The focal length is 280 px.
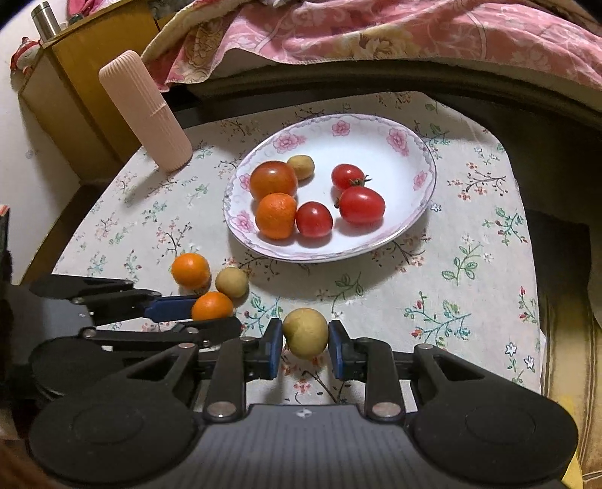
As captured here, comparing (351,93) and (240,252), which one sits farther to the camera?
(351,93)

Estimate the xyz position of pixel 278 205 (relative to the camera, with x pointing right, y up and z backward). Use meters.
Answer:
(-0.019, 0.040, -0.200)

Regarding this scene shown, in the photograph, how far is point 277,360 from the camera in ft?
0.345

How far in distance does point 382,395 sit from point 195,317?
0.503 ft

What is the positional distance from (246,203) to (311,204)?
71mm

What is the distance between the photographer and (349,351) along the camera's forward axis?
101 millimetres

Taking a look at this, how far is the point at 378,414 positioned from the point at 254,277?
0.177 metres

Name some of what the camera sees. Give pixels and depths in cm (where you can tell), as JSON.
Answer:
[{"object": "floral plate", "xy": [414, 210], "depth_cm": 17.6}, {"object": "small tan fruit", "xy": [301, 166], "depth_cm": 24.4}, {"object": "wooden cabinet", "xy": [75, 75]}, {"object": "ribbed beige cylinder", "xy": [146, 113], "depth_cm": 26.9}]

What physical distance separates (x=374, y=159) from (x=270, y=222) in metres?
0.122

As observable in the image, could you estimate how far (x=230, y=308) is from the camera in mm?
191

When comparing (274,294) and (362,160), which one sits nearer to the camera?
(274,294)

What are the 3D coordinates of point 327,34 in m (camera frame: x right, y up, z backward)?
(0.025, 0.235, -0.220)

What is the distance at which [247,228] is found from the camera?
0.723 feet

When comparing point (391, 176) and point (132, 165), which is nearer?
point (391, 176)

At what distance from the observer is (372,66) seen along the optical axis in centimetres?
24.4

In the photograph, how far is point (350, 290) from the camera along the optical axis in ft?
0.630

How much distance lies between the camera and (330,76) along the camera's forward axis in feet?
0.885

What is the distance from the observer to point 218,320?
0.176 m
